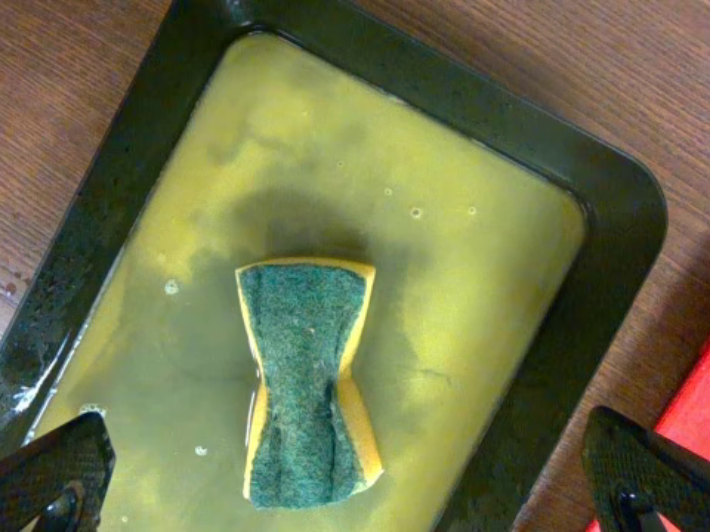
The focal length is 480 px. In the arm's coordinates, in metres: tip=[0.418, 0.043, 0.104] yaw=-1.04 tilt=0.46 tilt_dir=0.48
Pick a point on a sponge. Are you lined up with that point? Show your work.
Sponge: at (314, 464)
Spot straight below the gripper: (341, 355)
Offset right in the picture ≈ -0.010 m
Offset up in the picture ≈ -0.041 m
Picture right, in the arm's axes = (cos(yaw), sin(yaw)) = (cos(-1.04), sin(-1.04)) = (0.506, -0.862)
Picture up, in the arm's axes = (-sin(yaw), cos(yaw)) = (0.862, 0.506)
Move = offset right · picture right + offset up · picture up = -0.010 · (0.506, -0.862) + (-0.041) · (0.862, 0.506) = (-0.040, -0.012) m
Target = tip + move = (0.418, 0.043) + (-0.040, -0.012) = (0.378, 0.031) m
Length of the move = √((-0.040)² + (-0.012)²) = 0.042 m
Lined up (within 0.02 m)? 0.042 ≥ 0.02, so no
